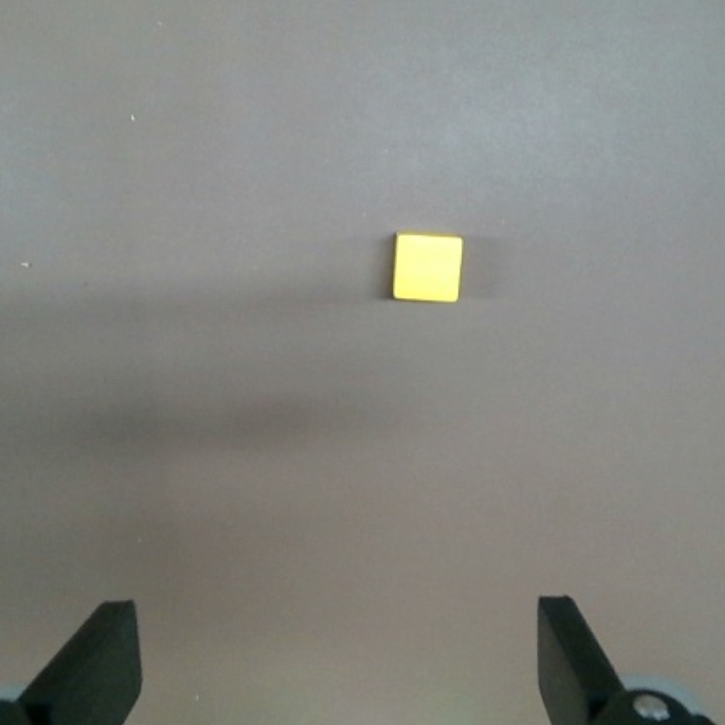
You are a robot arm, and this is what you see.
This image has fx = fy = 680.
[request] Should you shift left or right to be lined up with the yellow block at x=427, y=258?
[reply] Right.
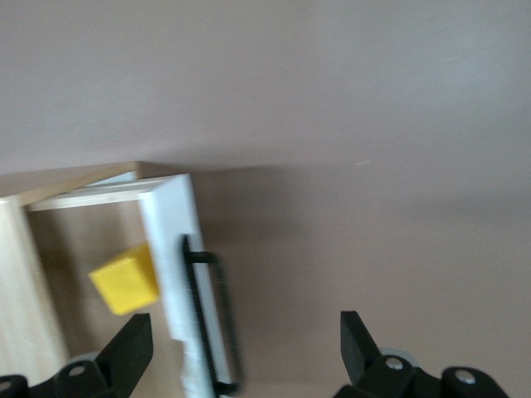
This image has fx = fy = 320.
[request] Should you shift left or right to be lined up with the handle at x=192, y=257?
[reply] Left.
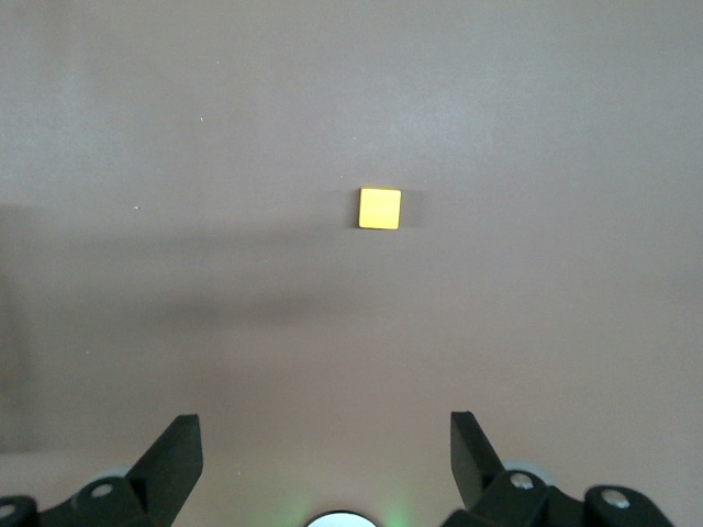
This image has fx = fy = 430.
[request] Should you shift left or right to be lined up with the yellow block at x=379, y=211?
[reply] Right.
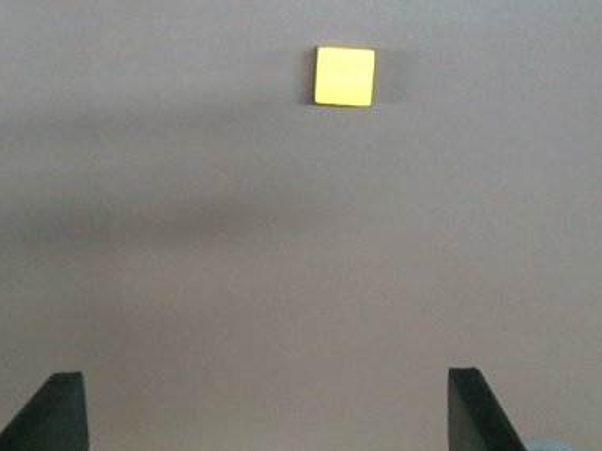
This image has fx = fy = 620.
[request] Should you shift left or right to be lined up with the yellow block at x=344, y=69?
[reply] Right.
